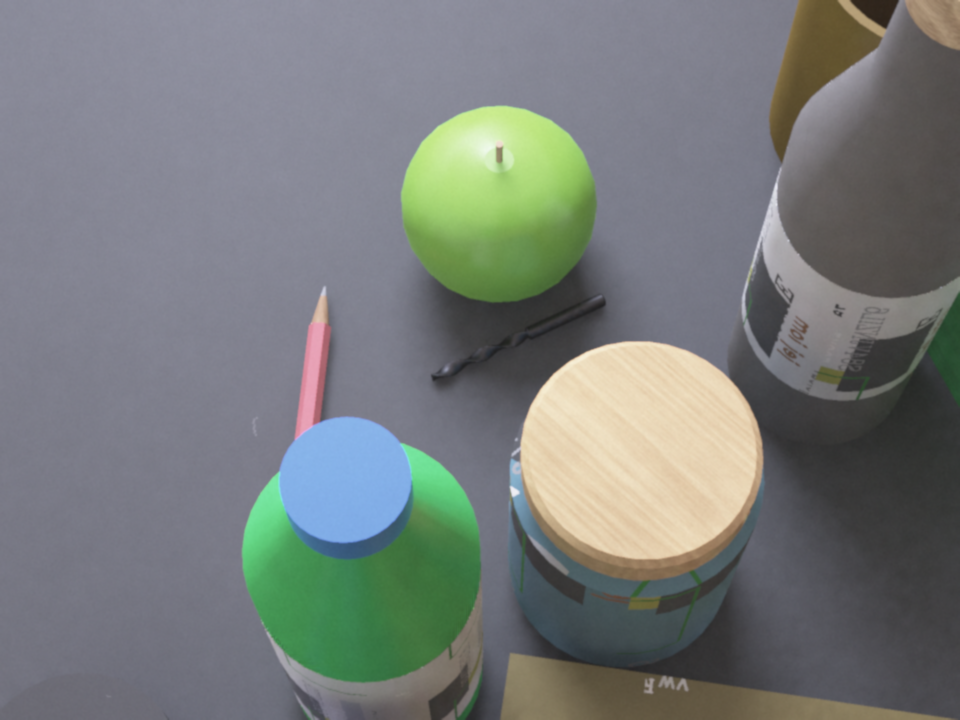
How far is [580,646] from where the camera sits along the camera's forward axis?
21.52 inches

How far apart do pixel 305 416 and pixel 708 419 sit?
6.35 inches

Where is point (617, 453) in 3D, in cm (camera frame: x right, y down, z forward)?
(3.7, 2.5, 48.1)

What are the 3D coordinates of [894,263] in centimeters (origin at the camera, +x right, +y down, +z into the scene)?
(10.9, -2.5, 47.0)

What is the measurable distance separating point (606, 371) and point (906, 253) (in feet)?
0.28

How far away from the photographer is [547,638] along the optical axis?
0.56 metres

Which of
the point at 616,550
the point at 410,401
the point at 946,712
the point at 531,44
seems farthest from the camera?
the point at 531,44

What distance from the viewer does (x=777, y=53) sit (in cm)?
65.5

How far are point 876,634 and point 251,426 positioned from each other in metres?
0.21

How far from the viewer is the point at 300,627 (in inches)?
17.22

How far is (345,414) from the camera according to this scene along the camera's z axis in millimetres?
600

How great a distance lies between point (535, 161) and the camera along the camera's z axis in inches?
22.47

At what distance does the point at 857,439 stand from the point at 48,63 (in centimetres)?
32.0

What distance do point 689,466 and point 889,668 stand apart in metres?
0.13

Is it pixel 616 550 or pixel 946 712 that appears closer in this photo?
pixel 616 550

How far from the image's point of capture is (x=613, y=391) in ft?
1.60

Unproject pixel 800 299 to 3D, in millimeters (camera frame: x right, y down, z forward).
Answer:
(92, -17, 511)

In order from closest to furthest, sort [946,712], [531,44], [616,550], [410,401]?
[616,550]
[946,712]
[410,401]
[531,44]

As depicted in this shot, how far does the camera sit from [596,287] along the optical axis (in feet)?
2.03

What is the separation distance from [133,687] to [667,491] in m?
0.18

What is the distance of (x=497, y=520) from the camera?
0.58 metres

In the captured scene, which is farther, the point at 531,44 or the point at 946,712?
the point at 531,44
